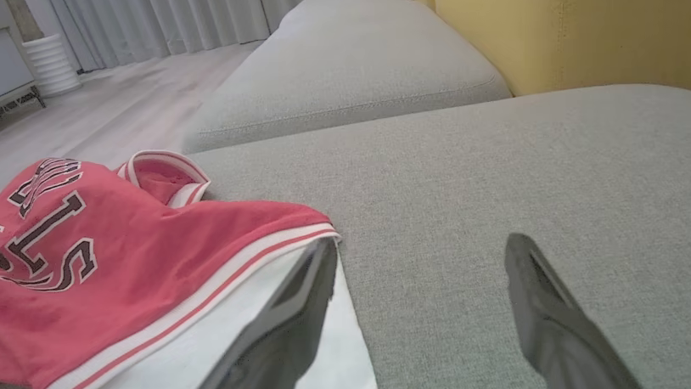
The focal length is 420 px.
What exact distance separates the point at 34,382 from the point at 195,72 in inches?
121.21

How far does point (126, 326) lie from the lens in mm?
237

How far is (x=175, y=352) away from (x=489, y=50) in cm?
80.8

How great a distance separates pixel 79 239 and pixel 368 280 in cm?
18.6

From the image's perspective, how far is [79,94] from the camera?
10.371ft

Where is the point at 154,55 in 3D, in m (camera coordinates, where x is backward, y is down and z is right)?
(-3.948, -1.192, -1.623)

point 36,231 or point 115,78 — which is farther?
point 115,78

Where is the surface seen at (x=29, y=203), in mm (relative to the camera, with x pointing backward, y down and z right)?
(-310, 7, -209)

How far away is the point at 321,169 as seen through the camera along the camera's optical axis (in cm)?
36.7

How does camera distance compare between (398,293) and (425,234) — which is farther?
(425,234)

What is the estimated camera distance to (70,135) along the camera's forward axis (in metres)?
2.23

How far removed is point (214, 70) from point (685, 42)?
284.6 centimetres

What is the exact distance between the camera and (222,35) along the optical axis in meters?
3.84

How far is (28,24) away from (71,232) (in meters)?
3.69

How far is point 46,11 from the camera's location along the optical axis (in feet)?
11.92

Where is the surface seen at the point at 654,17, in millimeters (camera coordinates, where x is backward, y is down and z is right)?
(-512, -243, 417)

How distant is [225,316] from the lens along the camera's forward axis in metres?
0.23

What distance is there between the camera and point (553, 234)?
23.5cm

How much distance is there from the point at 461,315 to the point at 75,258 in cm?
24.1

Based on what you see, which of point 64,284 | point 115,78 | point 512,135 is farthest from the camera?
point 115,78

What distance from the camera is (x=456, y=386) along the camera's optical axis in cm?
17.6

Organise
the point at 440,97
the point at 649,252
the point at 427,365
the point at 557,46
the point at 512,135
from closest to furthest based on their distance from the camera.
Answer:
1. the point at 427,365
2. the point at 649,252
3. the point at 512,135
4. the point at 557,46
5. the point at 440,97

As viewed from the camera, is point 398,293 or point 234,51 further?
point 234,51
